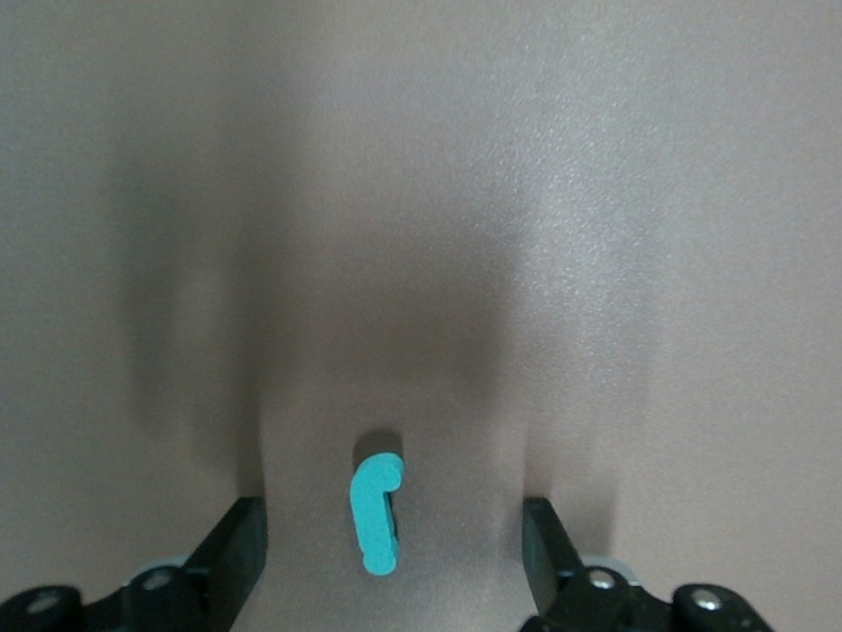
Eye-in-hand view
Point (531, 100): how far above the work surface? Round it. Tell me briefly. It's 0 in up.
